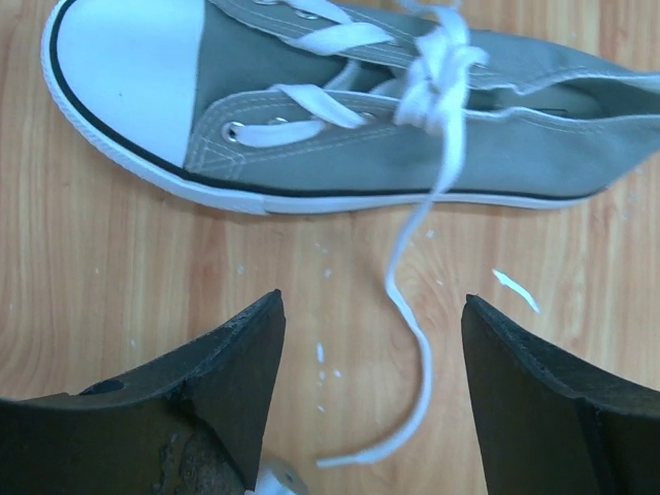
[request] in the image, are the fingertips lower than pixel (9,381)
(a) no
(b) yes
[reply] a
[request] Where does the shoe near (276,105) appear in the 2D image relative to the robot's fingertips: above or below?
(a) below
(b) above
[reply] b
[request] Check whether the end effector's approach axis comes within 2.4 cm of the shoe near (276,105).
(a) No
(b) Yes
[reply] a
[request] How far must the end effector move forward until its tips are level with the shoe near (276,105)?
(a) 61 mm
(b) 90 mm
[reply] a
